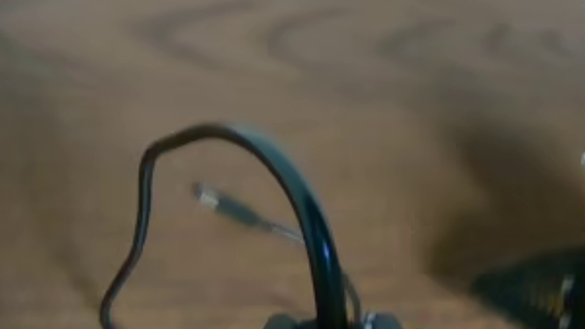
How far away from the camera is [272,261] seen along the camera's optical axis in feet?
1.351

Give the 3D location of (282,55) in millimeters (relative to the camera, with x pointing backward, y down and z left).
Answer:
(-496, -85, 7)

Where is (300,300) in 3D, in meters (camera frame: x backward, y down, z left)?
(-0.408, 0.085, -0.006)

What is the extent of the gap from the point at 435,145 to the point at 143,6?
0.252m

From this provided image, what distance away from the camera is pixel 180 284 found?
38.2 centimetres

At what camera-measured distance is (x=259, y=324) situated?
15.38 inches

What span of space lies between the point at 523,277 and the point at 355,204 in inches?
5.14

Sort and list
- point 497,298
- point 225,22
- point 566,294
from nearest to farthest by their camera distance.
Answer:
point 566,294 → point 497,298 → point 225,22

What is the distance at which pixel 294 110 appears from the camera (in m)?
0.476

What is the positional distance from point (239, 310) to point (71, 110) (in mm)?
161

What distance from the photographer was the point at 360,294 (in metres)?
0.428

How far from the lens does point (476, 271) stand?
476 millimetres

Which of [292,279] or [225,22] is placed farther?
[225,22]

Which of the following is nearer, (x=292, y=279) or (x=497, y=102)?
(x=292, y=279)

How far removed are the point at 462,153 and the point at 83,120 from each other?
11.86 inches

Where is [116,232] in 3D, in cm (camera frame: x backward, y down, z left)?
(-38.1, 3.9, 10.1)

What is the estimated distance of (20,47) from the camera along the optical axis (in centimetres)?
40.8

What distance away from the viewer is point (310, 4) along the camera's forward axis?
0.534 meters

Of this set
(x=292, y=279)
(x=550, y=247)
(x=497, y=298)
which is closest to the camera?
(x=497, y=298)

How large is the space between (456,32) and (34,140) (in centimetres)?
39.6

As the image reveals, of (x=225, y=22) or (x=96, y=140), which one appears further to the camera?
(x=225, y=22)

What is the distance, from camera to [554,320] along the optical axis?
1.176 feet

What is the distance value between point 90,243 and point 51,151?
6.1 centimetres
